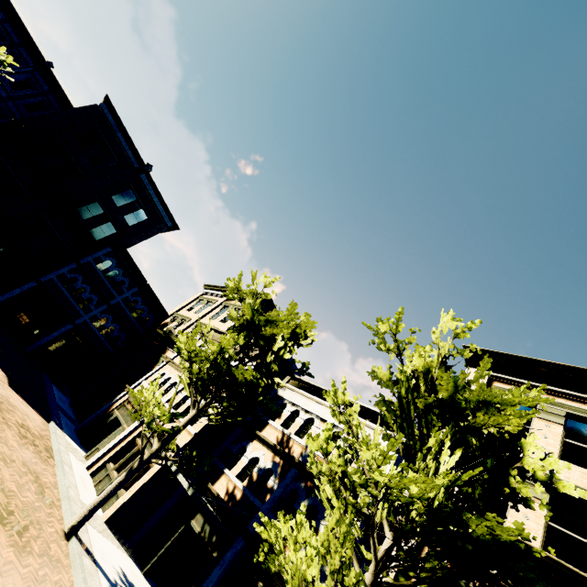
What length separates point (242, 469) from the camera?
12836 mm

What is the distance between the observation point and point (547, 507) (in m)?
5.39

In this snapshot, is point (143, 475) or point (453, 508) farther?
point (143, 475)

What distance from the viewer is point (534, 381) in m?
12.1

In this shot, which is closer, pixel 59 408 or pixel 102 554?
pixel 102 554

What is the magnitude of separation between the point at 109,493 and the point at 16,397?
25.7ft

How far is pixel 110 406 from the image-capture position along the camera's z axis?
17734mm

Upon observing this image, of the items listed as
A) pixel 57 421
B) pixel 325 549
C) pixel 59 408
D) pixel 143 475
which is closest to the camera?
pixel 325 549

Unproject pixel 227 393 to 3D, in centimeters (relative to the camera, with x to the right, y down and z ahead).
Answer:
(-244, 368, 1075)

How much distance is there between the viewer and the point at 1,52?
17.6 metres

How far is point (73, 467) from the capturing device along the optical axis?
40.9ft

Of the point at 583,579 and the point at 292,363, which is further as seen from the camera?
the point at 292,363

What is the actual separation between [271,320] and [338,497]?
622 cm

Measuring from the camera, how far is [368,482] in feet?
18.2

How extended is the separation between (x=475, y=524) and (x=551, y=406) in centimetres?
837

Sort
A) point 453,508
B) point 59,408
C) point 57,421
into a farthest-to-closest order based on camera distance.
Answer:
point 59,408 > point 57,421 > point 453,508

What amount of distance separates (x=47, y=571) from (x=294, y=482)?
745 centimetres

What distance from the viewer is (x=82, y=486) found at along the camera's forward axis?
11.7 meters

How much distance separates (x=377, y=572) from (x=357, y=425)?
3817 millimetres

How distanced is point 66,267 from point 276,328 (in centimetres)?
2085

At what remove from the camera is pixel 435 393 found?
24.3 feet

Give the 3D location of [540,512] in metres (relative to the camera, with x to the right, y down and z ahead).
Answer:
(7.30, 6.46, 8.66)

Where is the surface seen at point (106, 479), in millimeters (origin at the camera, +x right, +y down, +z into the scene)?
(-8312, 8271, 13070)
